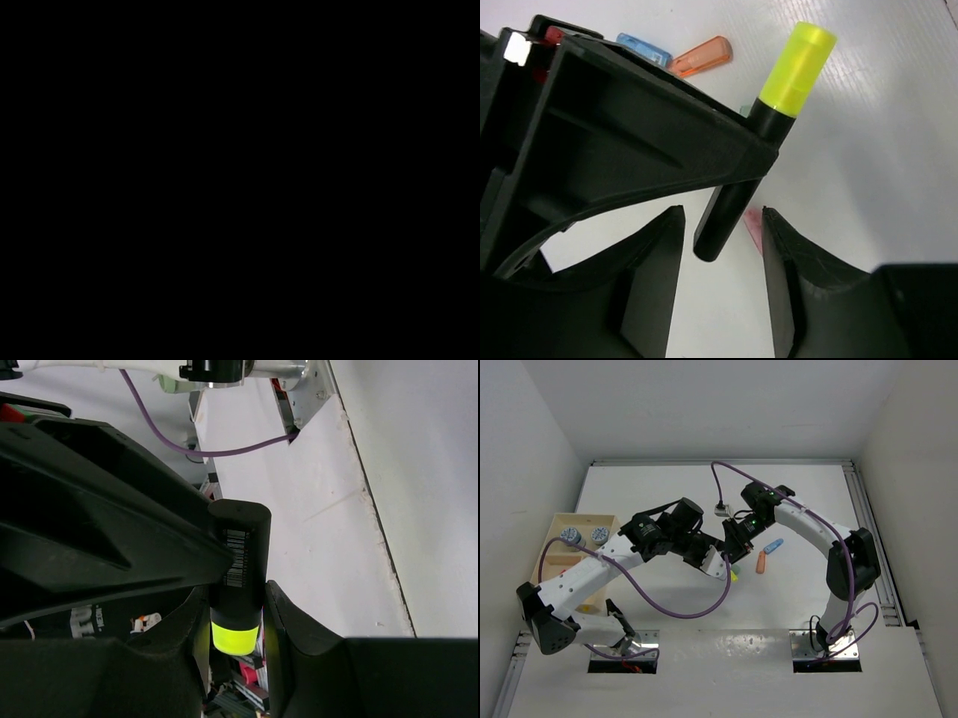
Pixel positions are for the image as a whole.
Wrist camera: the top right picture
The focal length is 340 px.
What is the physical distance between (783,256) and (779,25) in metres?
0.313

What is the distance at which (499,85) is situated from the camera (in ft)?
0.360

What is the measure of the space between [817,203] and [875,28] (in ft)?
0.596

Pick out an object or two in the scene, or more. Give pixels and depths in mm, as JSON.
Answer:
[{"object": "pink stub", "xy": [753, 224], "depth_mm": 394}, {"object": "yellow cap", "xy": [799, 65], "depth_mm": 113}]

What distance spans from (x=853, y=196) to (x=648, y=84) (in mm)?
284

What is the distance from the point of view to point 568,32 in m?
0.121

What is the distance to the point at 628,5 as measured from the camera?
0.425 meters

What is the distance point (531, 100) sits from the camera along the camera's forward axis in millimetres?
118

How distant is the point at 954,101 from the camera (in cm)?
28.2

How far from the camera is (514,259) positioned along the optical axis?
0.436 ft

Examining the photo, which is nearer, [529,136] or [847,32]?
[529,136]

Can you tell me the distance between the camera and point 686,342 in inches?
19.64

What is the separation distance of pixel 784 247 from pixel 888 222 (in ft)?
0.918

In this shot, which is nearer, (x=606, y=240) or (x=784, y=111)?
(x=784, y=111)

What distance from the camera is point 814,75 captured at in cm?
11.5

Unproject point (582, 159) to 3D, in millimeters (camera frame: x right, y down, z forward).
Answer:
(-50, -7, 126)

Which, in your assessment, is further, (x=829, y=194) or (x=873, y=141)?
(x=829, y=194)

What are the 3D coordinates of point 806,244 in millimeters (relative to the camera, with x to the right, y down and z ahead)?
(26, 19, 97)
